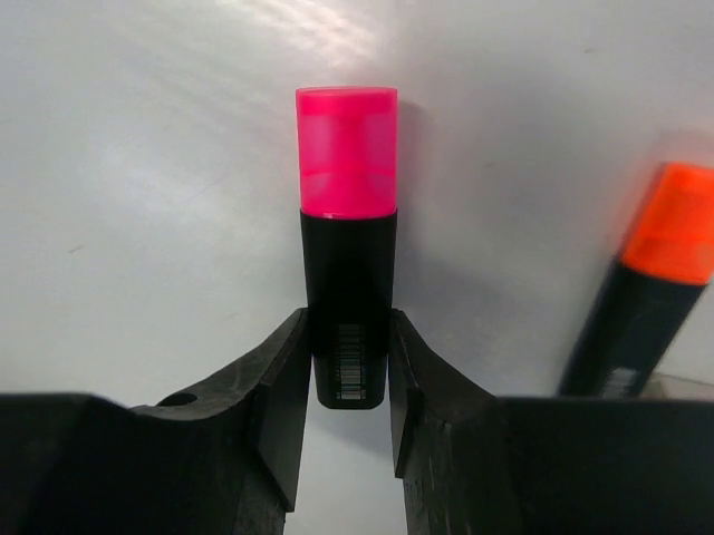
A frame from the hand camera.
**What's the range from the camera to point 392,81 in centimetres? Use a full sentence.**
From the lens, point 392,81 is about 12.7 cm away.

**Please tell me the depth of point 275,308 as seen from the camera. Give it in centimetres. Use a full sentence.**
In this image, the depth of point 275,308 is roughly 15.8 cm.

**How far is point 182,206 from me, looking through this camera in centimetres? Use a full sentence.**
From the look of it, point 182,206 is 14.5 cm from the camera.

**I want to know how far point 192,301 is from the camera. Give it in centimetres. Use a full sentence.**
Point 192,301 has a depth from the camera of 15.9 cm.

**in the picture how much farther away point 154,142 is than point 176,447
Give it in centimetres. Use a full sentence.**
From the camera, point 154,142 is more distant than point 176,447 by 8.9 cm.

**Work out how far point 650,288 is from the camera's viewpoint. Give it in centimetres. Use a full sentence.**
From the look of it, point 650,288 is 13.2 cm from the camera.

